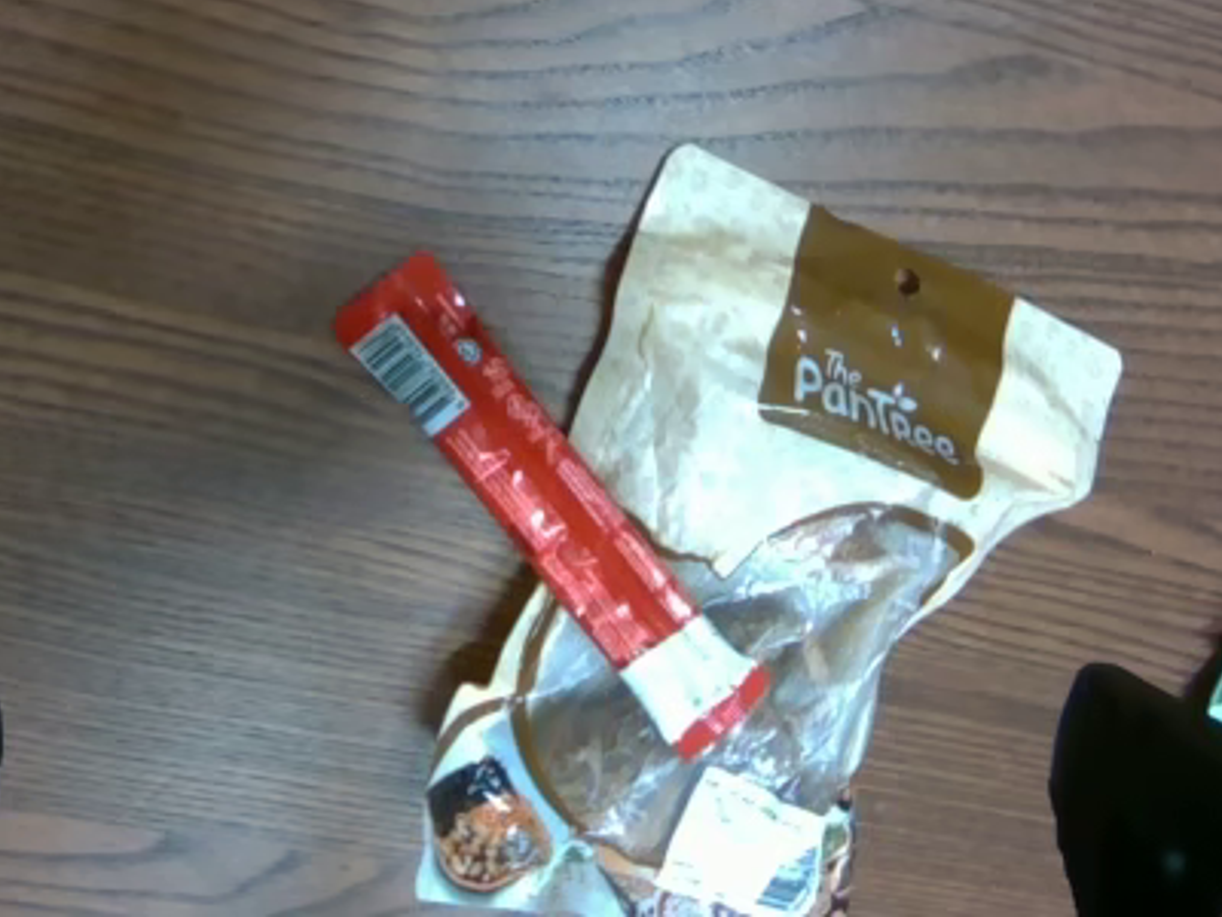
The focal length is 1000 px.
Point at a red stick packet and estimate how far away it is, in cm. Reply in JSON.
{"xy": [407, 325], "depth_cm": 27.0}
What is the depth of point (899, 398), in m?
0.271
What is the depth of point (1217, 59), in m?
0.283
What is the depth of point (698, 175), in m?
0.273
